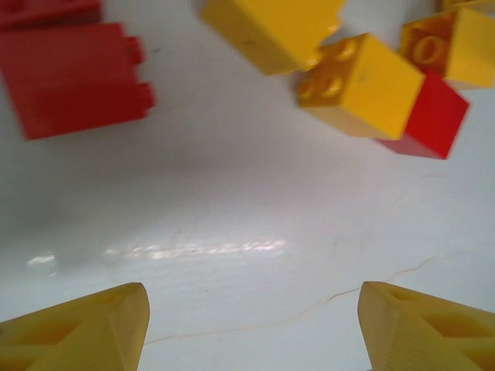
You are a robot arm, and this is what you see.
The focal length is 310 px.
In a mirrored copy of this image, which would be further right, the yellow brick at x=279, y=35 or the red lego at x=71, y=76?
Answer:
The red lego
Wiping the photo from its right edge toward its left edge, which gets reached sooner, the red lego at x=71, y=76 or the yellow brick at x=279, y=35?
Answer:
The yellow brick
